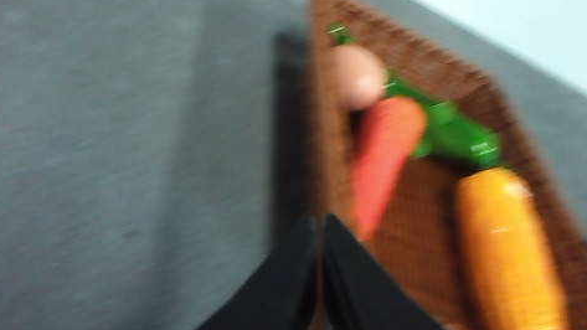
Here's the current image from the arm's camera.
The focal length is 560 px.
Counting only the direction the gripper points, the corn at (x=511, y=259) is ahead of the jaw tips by 15.8 cm.
Moving straight along its axis, the tool tip reaches the level of the red-orange carrot at (x=382, y=163) after 19.2 cm.
In the pointing direction, the distance still to close between the jaws and the round peach-coloured fruit at (x=355, y=77) is 27.2 cm.
The TCP, moving up or down in the tool frame to center on the corn at (x=511, y=259), needs to go 12.6 cm down.
Compared with the fingertips, the corn at (x=511, y=259) sits off to the side by 10.6 cm right.
